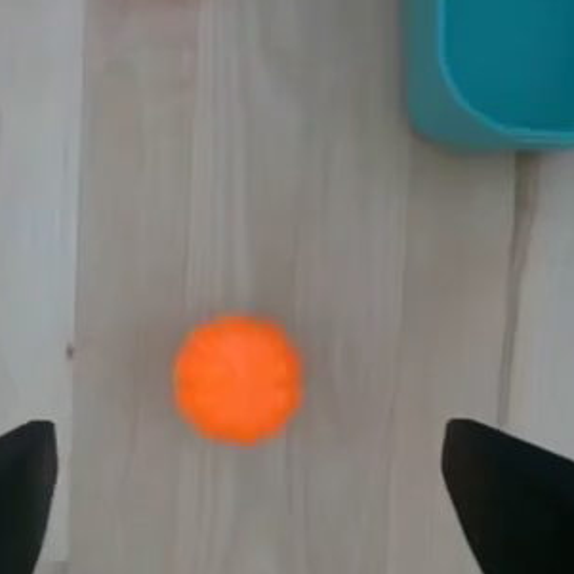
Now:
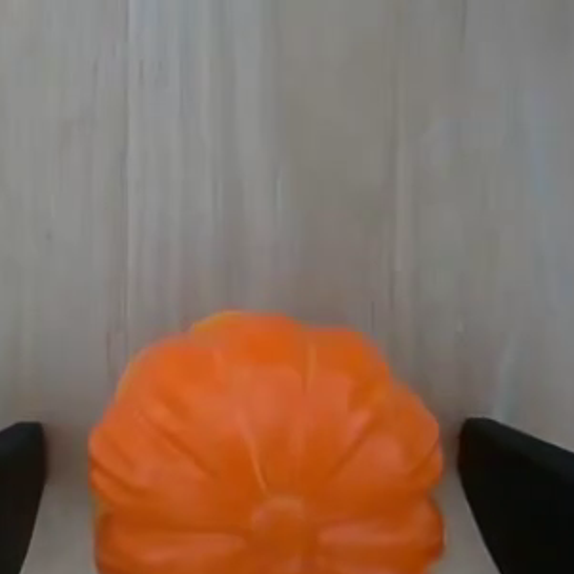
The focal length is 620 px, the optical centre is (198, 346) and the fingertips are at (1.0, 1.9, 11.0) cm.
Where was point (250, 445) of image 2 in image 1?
[238, 363]
